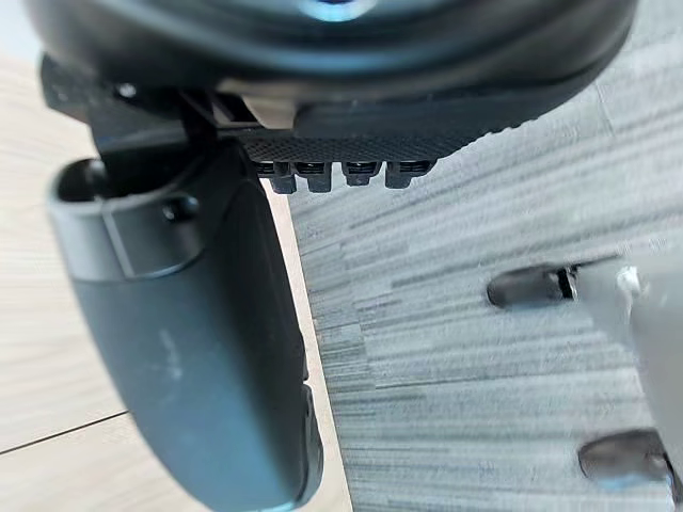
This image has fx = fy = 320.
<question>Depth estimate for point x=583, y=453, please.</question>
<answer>47.9 centimeters.</answer>
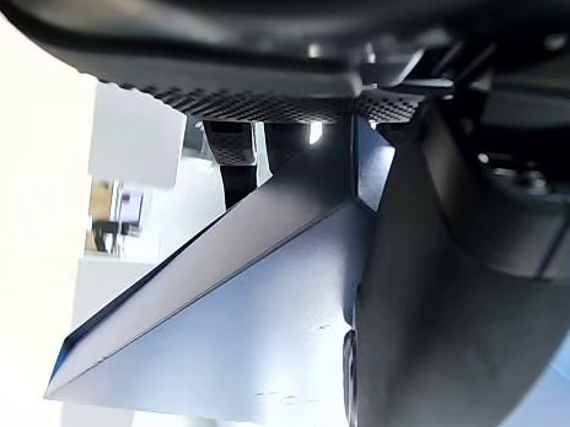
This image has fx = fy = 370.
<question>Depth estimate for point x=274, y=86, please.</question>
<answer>6.6 centimeters.</answer>
